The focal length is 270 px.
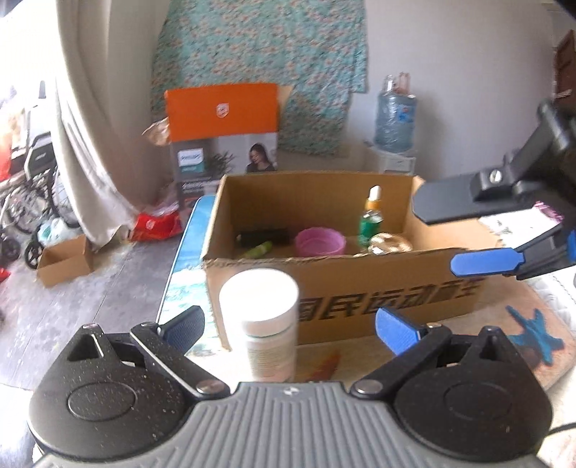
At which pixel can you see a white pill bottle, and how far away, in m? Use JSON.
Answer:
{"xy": [265, 324], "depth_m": 0.168}

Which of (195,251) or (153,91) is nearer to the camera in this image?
(195,251)

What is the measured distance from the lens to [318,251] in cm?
41.3

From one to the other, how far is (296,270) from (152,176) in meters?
1.544

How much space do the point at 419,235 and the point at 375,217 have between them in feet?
0.292

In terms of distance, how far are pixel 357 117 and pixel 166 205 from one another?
4.379ft

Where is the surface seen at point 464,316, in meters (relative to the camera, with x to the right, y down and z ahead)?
(0.237, 0.095, 0.299)

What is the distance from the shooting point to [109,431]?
0.122 feet

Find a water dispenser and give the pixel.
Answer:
(394, 126)

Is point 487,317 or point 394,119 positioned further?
point 394,119

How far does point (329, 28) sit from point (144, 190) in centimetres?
151.8

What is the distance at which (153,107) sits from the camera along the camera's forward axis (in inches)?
56.37

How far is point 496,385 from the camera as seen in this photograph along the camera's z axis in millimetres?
49

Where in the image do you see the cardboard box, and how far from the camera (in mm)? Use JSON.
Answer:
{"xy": [360, 288], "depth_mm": 234}

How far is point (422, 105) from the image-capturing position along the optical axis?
5.209ft

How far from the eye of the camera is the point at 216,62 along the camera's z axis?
1.352 m

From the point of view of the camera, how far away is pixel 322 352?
10.48 inches

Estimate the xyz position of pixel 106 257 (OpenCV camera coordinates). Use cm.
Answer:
(-96.2, 6.0, 117.2)

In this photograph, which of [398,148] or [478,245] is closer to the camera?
[478,245]

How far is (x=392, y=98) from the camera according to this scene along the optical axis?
137.8 centimetres

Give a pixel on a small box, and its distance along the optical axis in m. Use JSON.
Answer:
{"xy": [65, 259], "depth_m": 0.969}

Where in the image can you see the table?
(533, 324)
